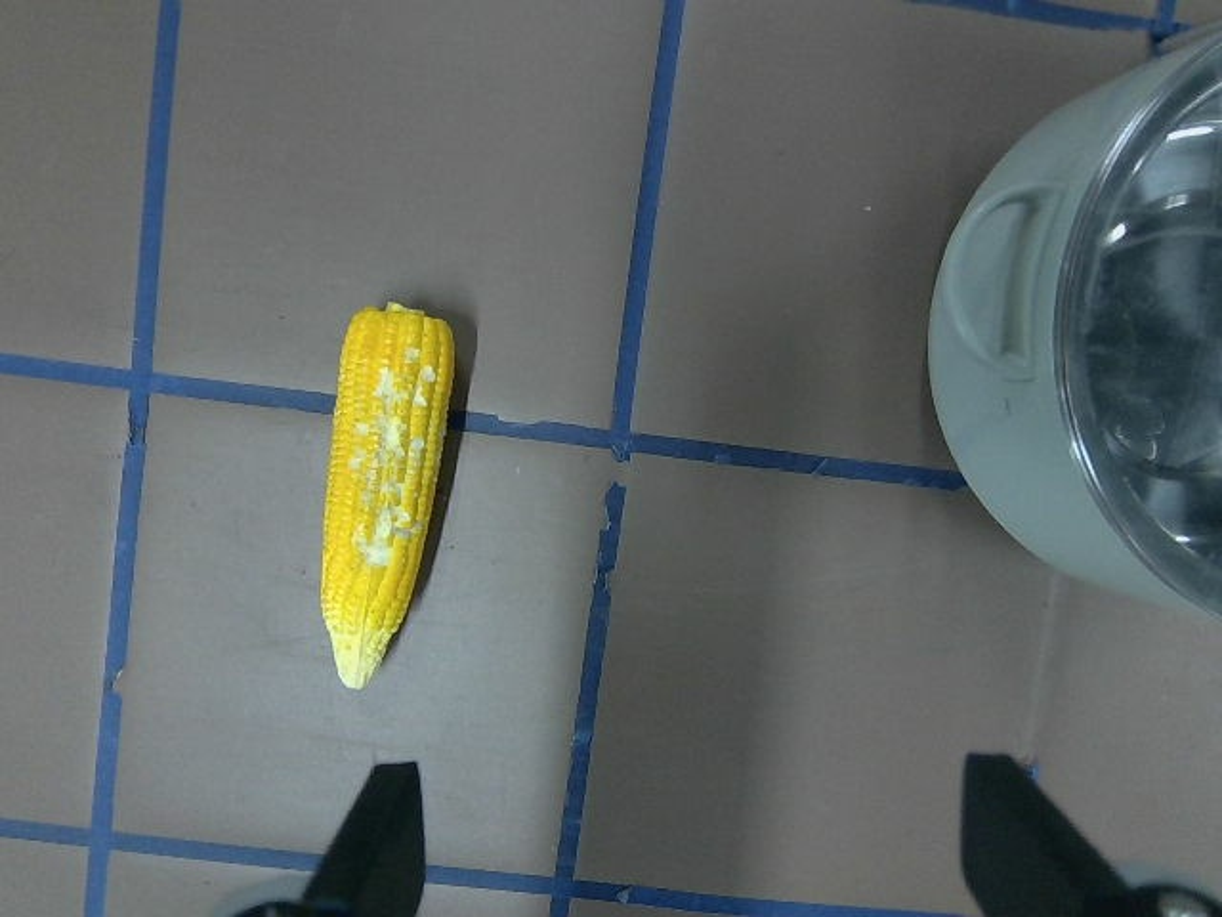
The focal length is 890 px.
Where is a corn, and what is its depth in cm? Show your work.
Pixel: (396, 362)
Edges: (354, 688), (404, 308)
Size in the image = √((404 - 354)² + (688 - 308)²) = 383 px
Actual size ≈ 18.4 cm
Depth = focal length × actual size / size in the image = 890 × 18.4 / 383 = 42.8 cm
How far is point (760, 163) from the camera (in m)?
0.438
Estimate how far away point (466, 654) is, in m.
0.455
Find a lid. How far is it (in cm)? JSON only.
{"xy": [1138, 333], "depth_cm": 41.0}
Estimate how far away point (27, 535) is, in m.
0.440
